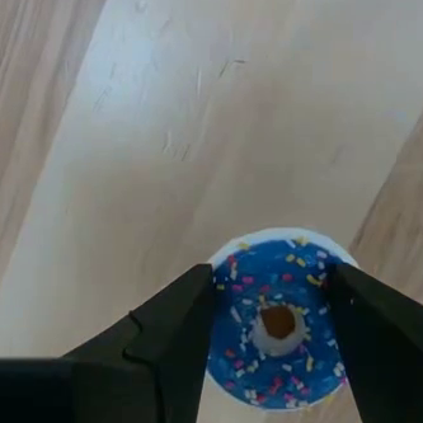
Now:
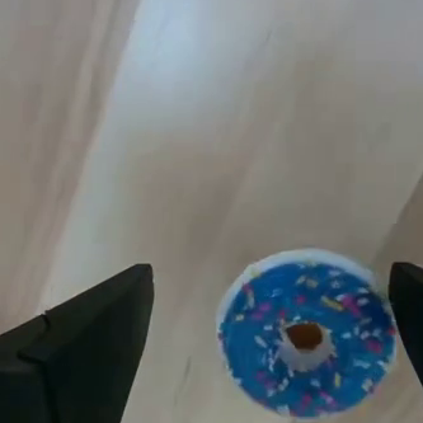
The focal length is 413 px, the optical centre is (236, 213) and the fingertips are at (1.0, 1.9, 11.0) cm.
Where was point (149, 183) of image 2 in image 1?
[105, 205]
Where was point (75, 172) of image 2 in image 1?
[25, 195]
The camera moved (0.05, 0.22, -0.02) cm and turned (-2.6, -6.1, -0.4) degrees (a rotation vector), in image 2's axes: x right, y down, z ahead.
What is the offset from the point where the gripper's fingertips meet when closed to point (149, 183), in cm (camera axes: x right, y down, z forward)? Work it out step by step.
In image 1: (105, 205)
Lens distortion: small
Corrected for the turn = (105, 205) rotated by (2.6, 6.1, 0.4) degrees = (152, 186)
Parallax in x = 152 - 149 = 3 px, too small to triangulate
Depth ≈ 11.8 cm
Right of the camera = (x - centre x) · depth / focal length = (149 - 236) · 11.8 / 413 = -2.5 cm
Down from the camera = (y - centre y) · depth / focal length = (183 - 213) · 11.8 / 413 = -0.9 cm
Offset = (right, down, depth) - fingertips = (-2.5, -0.9, 11.8) - (1.0, 1.9, 11.0) = (-3.5, -2.8, 0.8) cm
If I closed now, would that point be between the fingertips? no
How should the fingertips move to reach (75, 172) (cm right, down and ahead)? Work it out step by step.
In image 1: (25, 195)
Lens distortion: small
Corrected for the turn = (25, 195) rotated by (2.6, 6.1, 0.4) degrees = (77, 176)
Parallax in y = 176 - 172 = 4 px, too small to triangulate
Depth ≈ 12.0 cm
Right of the camera = (x - centre x) · depth / focal length = (75 - 236) · 12.0 / 413 = -4.7 cm
Down from the camera = (y - centre y) · depth / focal length = (172 - 213) · 12.0 / 413 = -1.2 cm
Offset = (right, down, depth) - fingertips = (-4.7, -1.2, 12.0) - (1.0, 1.9, 11.0) = (-5.7, -3.1, 1.0) cm
If I closed now, would that point be between the fingertips? no
